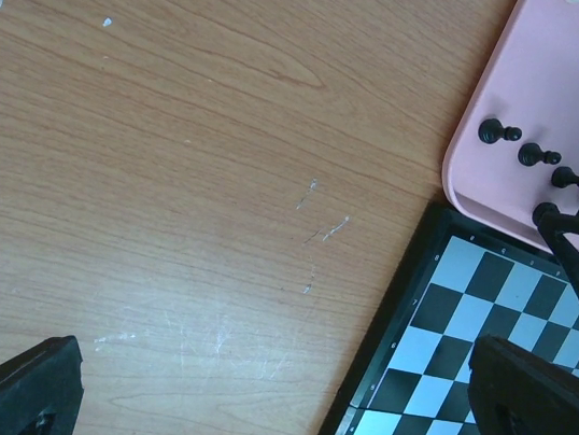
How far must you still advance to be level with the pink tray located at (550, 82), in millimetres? 210mm
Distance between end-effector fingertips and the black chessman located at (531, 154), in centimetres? 25.6cm
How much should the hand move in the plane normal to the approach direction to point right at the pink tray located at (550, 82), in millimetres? right by 179mm / up by 34mm
